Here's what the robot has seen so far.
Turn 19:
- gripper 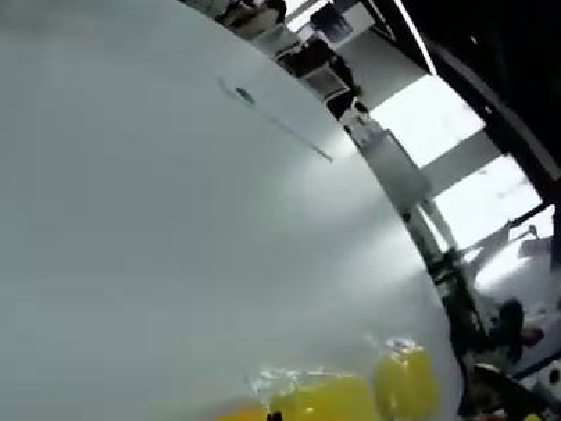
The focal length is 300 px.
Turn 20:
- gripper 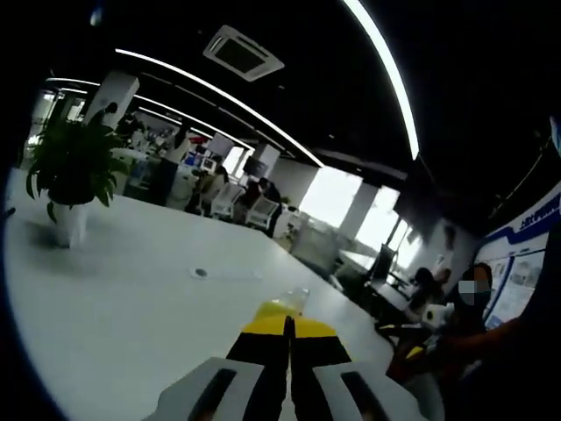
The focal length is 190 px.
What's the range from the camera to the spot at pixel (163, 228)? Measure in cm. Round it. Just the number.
65
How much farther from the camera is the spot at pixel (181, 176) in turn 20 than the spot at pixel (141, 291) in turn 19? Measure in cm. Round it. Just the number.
243
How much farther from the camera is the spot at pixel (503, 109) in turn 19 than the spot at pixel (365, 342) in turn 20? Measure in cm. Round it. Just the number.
271
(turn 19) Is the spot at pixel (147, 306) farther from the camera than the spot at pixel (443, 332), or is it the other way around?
spot at pixel (443, 332)
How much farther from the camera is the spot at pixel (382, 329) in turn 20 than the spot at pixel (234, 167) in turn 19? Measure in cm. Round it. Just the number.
12
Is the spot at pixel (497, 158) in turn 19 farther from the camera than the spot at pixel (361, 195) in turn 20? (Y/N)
N.
